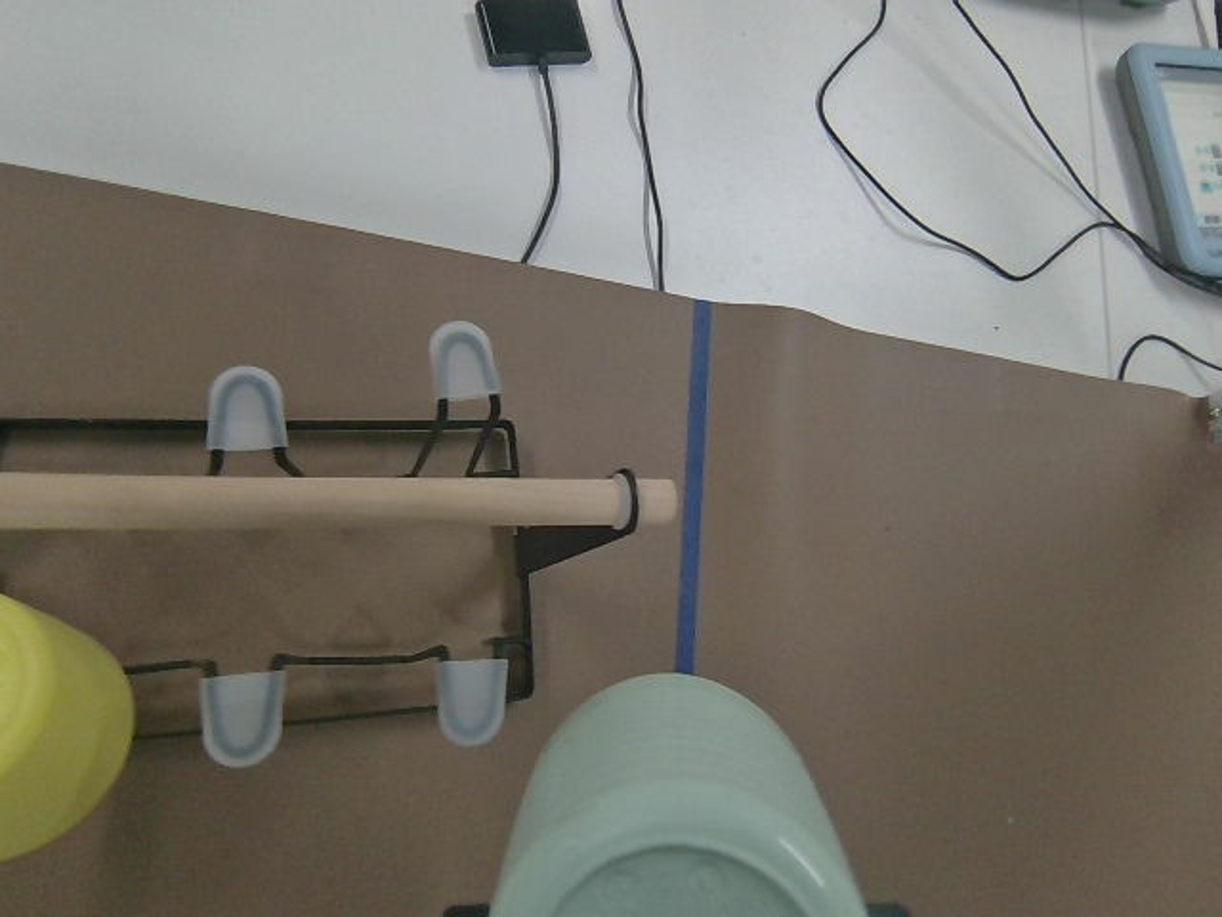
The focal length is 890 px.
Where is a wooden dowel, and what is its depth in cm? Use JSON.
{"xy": [35, 501], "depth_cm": 21.3}
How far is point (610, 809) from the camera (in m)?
0.13
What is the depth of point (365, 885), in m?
0.38
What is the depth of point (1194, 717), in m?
0.54
